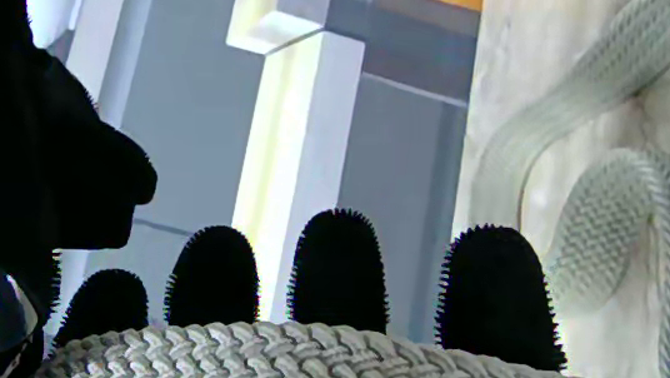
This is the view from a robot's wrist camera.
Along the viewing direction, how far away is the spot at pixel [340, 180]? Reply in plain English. Its depth is about 48.0cm.
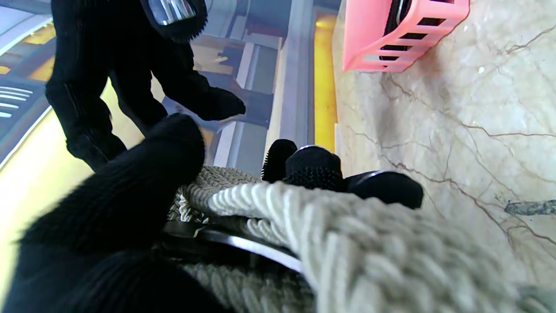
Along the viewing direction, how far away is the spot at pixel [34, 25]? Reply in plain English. Its depth is about 62.7cm.
